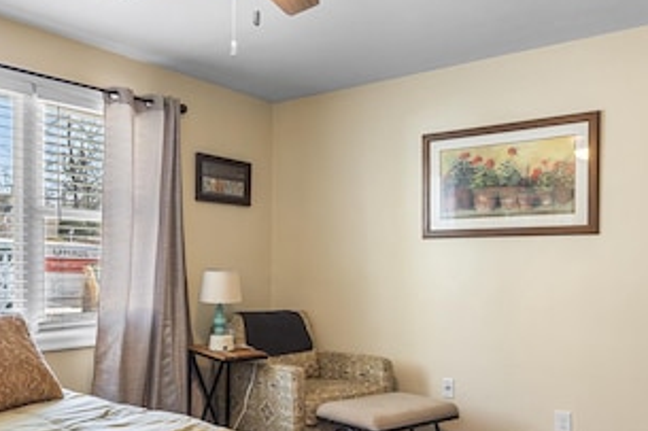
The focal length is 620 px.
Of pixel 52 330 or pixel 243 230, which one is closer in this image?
pixel 52 330

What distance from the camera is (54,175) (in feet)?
10.3

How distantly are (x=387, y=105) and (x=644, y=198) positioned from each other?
1546 millimetres

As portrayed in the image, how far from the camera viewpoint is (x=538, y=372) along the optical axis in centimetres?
353

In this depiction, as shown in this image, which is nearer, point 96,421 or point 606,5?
point 96,421

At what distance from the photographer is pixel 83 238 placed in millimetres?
3259

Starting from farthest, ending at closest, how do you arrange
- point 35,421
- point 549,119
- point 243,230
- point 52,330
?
1. point 243,230
2. point 549,119
3. point 52,330
4. point 35,421

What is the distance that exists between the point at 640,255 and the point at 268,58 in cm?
220

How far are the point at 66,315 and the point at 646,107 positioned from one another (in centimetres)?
311

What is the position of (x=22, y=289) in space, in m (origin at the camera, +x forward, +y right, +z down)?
(2.94, -1.53, 0.37)

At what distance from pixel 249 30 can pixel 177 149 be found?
2.62 ft

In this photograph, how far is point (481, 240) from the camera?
3.76 metres

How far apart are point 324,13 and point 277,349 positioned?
2016 millimetres

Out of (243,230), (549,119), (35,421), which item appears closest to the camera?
(35,421)

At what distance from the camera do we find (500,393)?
3.61 meters

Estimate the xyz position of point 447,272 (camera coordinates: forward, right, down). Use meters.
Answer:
(3.85, 0.71, 0.36)

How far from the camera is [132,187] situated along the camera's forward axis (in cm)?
336

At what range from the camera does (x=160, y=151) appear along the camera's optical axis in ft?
11.4

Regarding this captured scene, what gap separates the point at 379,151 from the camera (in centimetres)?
416

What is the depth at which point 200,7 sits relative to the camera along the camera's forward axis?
292 cm

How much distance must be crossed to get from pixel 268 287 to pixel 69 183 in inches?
69.5

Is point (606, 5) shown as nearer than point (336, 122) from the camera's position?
Yes

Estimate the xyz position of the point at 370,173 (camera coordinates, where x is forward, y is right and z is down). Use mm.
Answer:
(4189, 274, -258)
